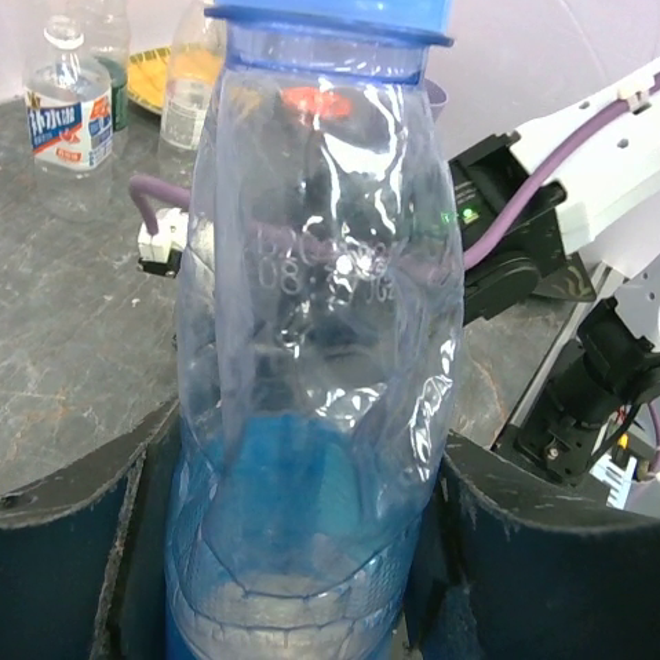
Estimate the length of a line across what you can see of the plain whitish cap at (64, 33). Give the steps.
True size ~ 3.1 cm
Endpoints: (47, 25), (82, 42)
Size in pixels = sqrt((82 - 47)**2 + (42 - 25)**2) = 39 px
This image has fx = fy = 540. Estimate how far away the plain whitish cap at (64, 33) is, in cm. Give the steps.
Distance = focal length * true size / size in pixels = 540 * 3.1 / 39 = 42.9 cm
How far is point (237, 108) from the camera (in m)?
0.07
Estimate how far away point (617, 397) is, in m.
0.51
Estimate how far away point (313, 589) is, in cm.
8.6
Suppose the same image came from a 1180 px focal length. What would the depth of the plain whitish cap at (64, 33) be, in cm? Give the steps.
Distance = focal length * true size / size in pixels = 1180 * 3.1 / 39 = 93.8 cm
